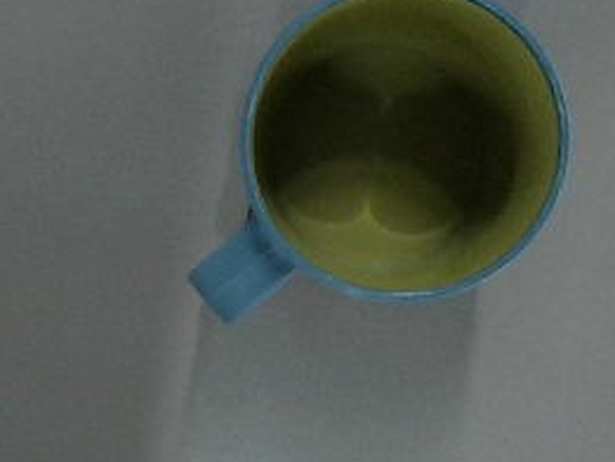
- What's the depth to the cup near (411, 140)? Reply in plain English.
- Estimated at 37.0 cm.
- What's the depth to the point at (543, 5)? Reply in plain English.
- Estimated at 37.1 cm.
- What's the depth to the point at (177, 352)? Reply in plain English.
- Estimated at 37.0 cm.
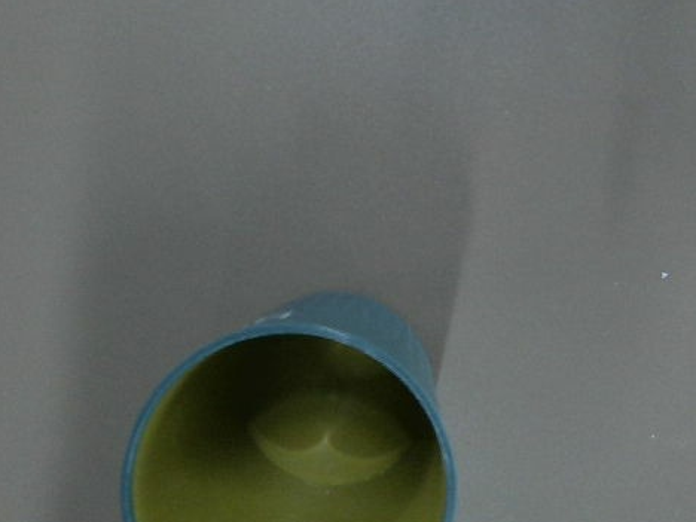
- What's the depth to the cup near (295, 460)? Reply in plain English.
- Estimated at 27.5 cm.
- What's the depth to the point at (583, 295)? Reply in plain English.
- Estimated at 26.1 cm.
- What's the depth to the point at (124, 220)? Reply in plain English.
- Estimated at 27.6 cm.
